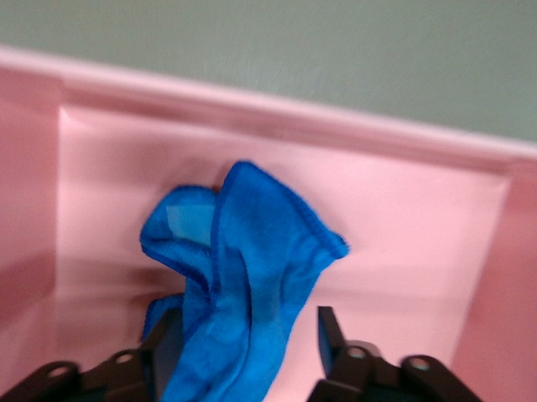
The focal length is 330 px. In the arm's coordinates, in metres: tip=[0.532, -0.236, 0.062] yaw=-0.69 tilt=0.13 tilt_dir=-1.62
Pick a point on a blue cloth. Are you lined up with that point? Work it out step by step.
Blue cloth: pixel (250, 247)
Spot straight below the gripper: (247, 288)
Gap right in the picture ≈ 0.002 m
Gap up in the picture ≈ 0.025 m
Picture right, in the arm's axes = (cos(yaw), sin(yaw)) = (cos(-0.69), sin(-0.69)) = (0.771, -0.637)
Picture up, in the arm's axes = (-sin(yaw), cos(yaw)) = (0.637, 0.771)
Move = gap right · picture right + gap up · picture up = 0.002 · (0.771, -0.637) + 0.025 · (0.637, 0.771) = (0.017, 0.018) m
Target = tip + move = (0.532, -0.236) + (0.017, 0.018) = (0.549, -0.218) m
Distance to move = √(0.017² + 0.018²) = 0.025 m
Lined up (within 0.02 m)? 0.025 ≥ 0.02, so no
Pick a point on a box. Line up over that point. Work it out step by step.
Box: pixel (431, 204)
Spot straight below the gripper: (247, 288)
Gap right in the picture ≈ 0.129 m
Gap up in the picture ≈ 0.042 m
Picture right, in the arm's axes = (cos(yaw), sin(yaw)) = (cos(-0.69), sin(-0.69)) = (0.771, -0.637)
Picture up, in the arm's axes = (-sin(yaw), cos(yaw)) = (0.637, 0.771)
Move = gap right · picture right + gap up · picture up = 0.129 · (0.771, -0.637) + 0.042 · (0.637, 0.771) = (0.126, -0.050) m
Target = tip + move = (0.532, -0.236) + (0.126, -0.050) = (0.658, -0.286) m
Distance to move = √(0.126² + (-0.050)²) = 0.136 m
Lined up already (within 0.02 m)? 0.136 ≥ 0.02, so no
